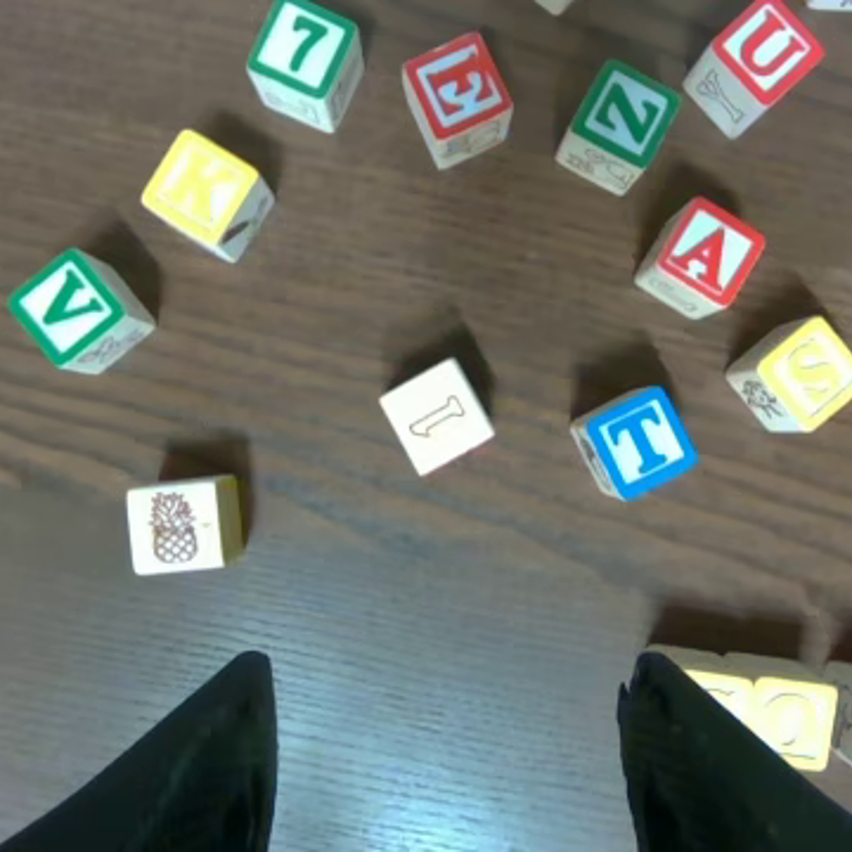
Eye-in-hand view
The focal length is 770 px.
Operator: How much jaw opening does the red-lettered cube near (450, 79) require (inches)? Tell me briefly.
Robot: The width of the red-lettered cube near (450, 79) is 1.2in.
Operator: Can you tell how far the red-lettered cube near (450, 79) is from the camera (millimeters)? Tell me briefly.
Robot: The distance between the lens and the red-lettered cube near (450, 79) is 261mm.
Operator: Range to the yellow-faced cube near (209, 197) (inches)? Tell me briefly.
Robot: The yellow-faced cube near (209, 197) has a depth from the camera of 10.2in.
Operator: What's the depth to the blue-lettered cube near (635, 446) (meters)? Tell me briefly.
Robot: The distance from the camera to the blue-lettered cube near (635, 446) is 0.262m.
